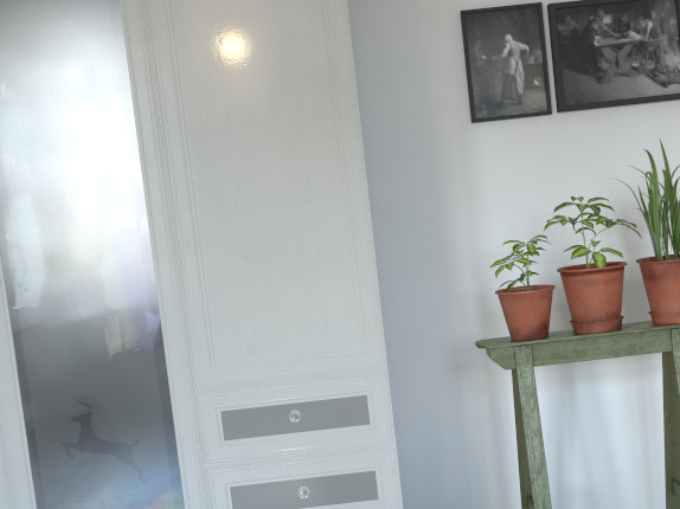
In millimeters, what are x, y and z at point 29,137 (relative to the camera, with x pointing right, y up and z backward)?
(-1506, 564, -5219)

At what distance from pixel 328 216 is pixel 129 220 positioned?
2.59 m

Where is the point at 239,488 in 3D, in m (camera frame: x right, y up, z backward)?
(-0.25, -0.58, -2.59)

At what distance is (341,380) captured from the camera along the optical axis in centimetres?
257

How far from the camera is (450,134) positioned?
327 centimetres

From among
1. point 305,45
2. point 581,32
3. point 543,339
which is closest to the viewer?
point 305,45

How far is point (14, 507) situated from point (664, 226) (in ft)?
5.98

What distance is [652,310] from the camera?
9.23 feet

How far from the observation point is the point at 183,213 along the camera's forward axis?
2561mm

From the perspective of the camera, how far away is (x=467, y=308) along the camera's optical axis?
330 centimetres

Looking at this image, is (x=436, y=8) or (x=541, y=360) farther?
(x=436, y=8)

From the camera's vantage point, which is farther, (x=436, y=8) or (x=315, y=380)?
(x=436, y=8)

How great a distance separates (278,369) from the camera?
257 cm

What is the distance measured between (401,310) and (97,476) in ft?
7.11

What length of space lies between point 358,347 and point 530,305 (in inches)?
20.0

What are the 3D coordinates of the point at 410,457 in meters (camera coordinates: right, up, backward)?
(0.22, -0.65, -3.32)

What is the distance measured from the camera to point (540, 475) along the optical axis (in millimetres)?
2732

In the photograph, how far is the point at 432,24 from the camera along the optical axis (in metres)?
3.26

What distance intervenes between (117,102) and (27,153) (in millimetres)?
508

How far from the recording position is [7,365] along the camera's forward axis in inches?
102

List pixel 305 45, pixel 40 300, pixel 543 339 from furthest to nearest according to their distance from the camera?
pixel 40 300 > pixel 543 339 > pixel 305 45

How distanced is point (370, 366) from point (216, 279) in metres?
0.43
